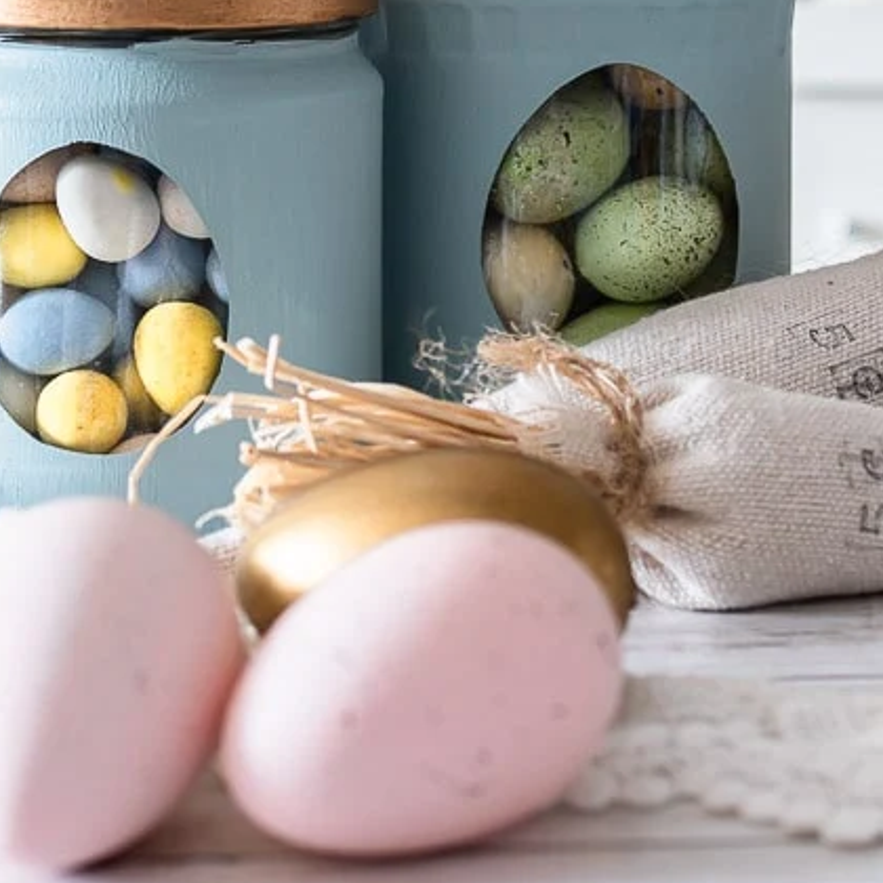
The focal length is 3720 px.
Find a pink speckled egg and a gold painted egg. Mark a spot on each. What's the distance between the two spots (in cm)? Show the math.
Pink speckled egg: pixel (423, 694), depth ≈ 55.6 cm
Gold painted egg: pixel (421, 505), depth ≈ 58.4 cm
Offset across the image ≈ 2.5 cm
Depth offset = 58.4 - 55.6 = 2.8 cm
Distance = √(offset across the image² + depth offset²) = √(2.5² + 2.8²) = 3.8 cm
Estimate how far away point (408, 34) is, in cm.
75.3
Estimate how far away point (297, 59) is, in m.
0.705
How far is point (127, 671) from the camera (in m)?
0.558
